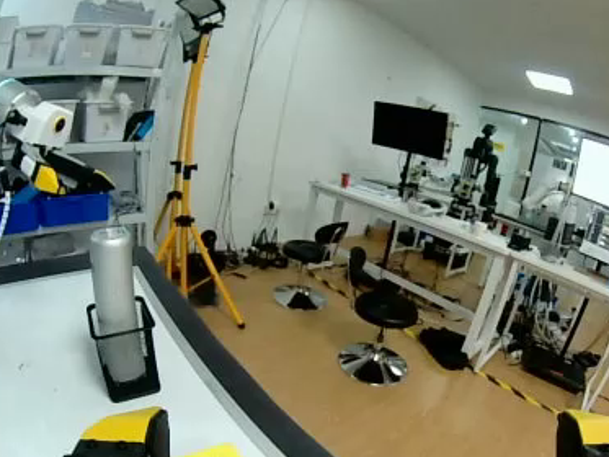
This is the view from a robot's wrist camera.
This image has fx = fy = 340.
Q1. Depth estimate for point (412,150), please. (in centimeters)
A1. Close to 243.8 cm.

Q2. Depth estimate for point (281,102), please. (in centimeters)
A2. Close to 291.0 cm.

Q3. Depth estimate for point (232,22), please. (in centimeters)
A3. Close to 237.4 cm.

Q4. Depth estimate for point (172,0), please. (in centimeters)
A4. Close to 200.1 cm.

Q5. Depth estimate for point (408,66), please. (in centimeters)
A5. Close to 378.4 cm.

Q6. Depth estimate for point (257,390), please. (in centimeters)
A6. Close to 40.7 cm.

